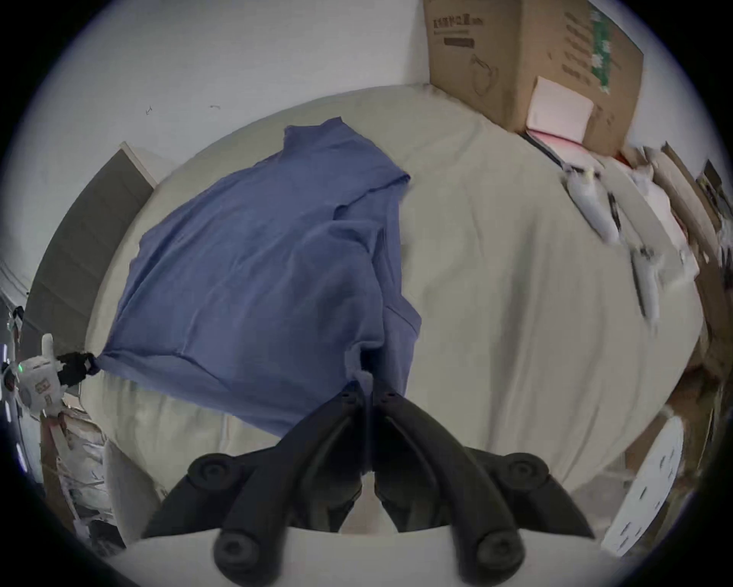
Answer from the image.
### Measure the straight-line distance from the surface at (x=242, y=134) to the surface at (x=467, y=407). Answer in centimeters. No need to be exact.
98 cm

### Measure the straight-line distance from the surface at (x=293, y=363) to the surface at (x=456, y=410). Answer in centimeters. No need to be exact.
14 cm

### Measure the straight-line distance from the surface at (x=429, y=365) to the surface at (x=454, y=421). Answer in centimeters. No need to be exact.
5 cm

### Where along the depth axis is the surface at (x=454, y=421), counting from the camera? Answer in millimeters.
134 mm

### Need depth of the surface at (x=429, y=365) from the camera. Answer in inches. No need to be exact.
6 in

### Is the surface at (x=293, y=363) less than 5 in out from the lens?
no

